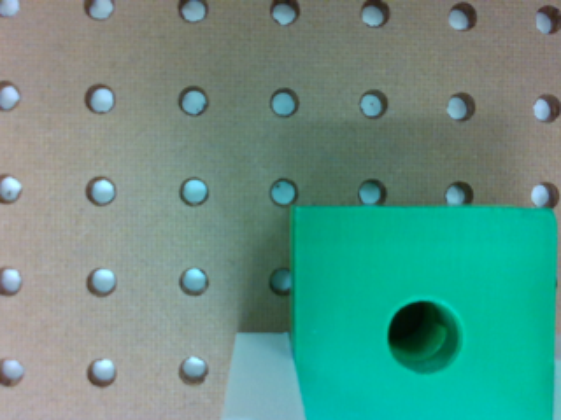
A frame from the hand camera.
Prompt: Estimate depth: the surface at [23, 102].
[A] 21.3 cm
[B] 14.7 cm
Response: [B]

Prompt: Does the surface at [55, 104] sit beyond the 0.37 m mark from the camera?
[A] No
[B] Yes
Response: [A]

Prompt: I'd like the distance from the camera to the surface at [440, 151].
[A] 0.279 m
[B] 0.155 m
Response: [B]

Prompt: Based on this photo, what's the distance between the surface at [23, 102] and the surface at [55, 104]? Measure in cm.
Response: 0.8 cm.

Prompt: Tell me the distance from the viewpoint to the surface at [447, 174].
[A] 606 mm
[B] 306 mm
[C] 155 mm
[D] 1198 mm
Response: [C]

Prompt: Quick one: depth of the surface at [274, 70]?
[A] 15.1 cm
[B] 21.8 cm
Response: [A]

